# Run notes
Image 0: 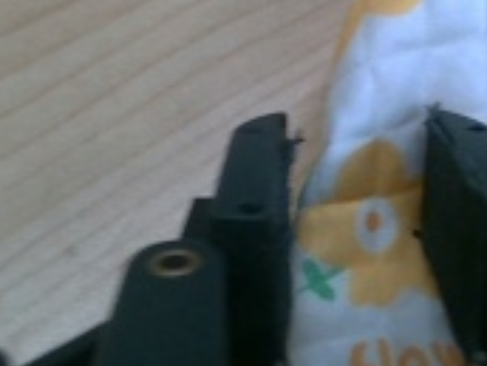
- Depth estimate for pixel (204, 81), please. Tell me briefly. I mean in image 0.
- I'd estimate 153 millimeters.
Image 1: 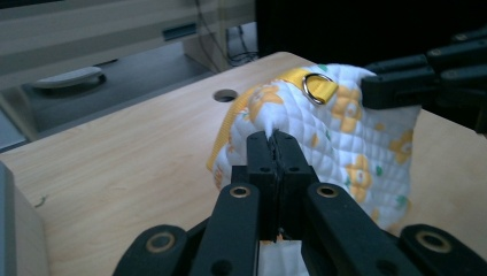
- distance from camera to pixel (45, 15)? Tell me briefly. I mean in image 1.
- That's 983 millimeters.
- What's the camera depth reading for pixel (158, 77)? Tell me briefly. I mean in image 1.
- Maybe 1638 millimeters.
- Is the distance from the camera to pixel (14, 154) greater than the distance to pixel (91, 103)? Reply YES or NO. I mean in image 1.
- NO
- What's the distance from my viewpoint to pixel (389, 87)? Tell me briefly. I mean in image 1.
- Pixel (389, 87) sits about 154 millimeters away.
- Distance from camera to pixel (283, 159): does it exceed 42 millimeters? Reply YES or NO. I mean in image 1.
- YES
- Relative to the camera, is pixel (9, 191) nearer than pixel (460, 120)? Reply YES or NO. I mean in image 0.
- NO
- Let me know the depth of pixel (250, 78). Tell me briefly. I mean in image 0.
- I'd say 155 millimeters.
